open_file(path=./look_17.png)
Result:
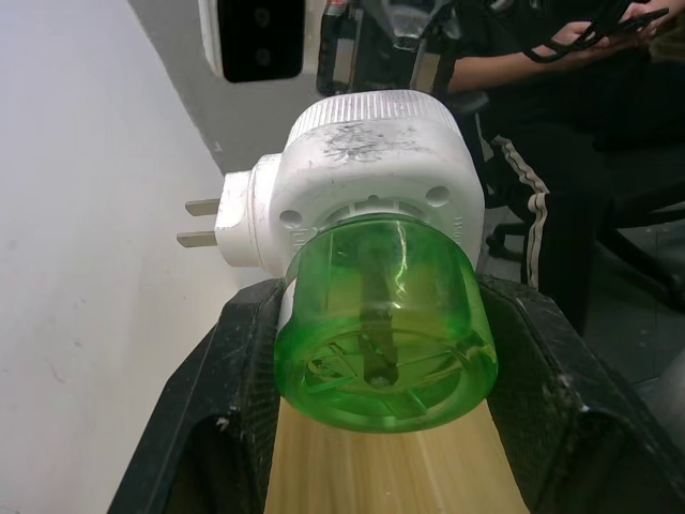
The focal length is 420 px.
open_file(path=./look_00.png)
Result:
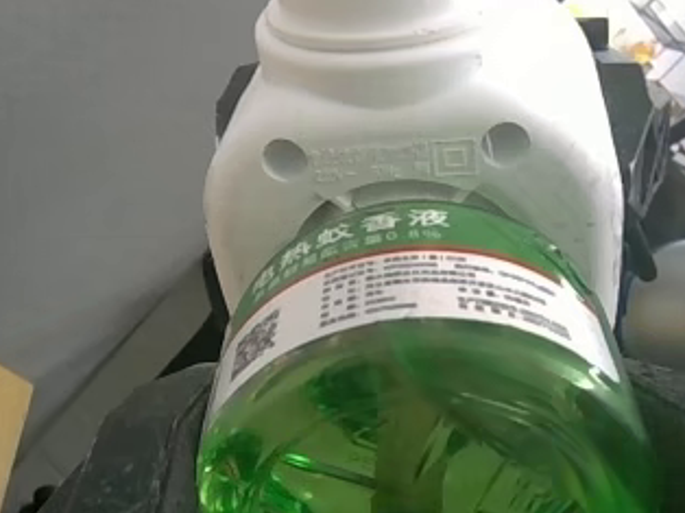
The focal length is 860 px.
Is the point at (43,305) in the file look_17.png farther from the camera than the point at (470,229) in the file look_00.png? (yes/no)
yes

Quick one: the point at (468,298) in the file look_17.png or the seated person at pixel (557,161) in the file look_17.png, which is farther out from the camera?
the seated person at pixel (557,161) in the file look_17.png

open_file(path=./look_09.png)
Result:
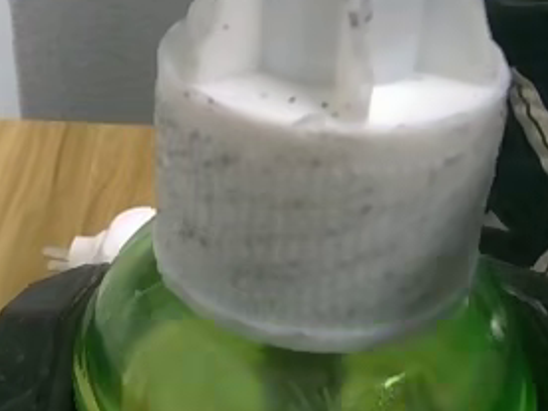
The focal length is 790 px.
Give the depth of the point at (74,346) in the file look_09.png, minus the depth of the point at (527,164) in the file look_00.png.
-0.029 m

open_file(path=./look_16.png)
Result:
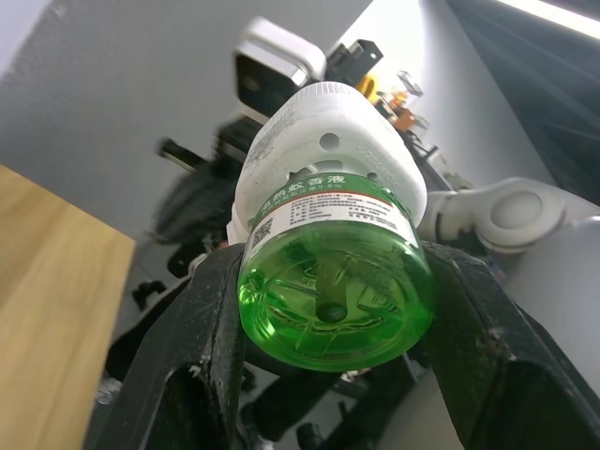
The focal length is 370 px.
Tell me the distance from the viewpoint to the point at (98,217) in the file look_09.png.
0.474 m

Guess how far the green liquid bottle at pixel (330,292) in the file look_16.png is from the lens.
0.078 m

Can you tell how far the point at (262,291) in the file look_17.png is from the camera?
0.087 m

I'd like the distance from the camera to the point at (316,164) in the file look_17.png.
0.090 m

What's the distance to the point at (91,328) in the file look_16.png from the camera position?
0.390 m

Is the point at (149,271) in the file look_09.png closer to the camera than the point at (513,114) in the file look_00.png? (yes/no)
yes

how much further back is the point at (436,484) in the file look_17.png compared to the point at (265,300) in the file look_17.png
0.224 m

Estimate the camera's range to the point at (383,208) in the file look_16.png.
0.079 m

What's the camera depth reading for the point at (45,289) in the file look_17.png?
0.287 m

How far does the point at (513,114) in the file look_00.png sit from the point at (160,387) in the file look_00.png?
0.048 m

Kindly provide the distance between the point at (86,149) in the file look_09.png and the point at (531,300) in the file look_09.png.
0.501 m

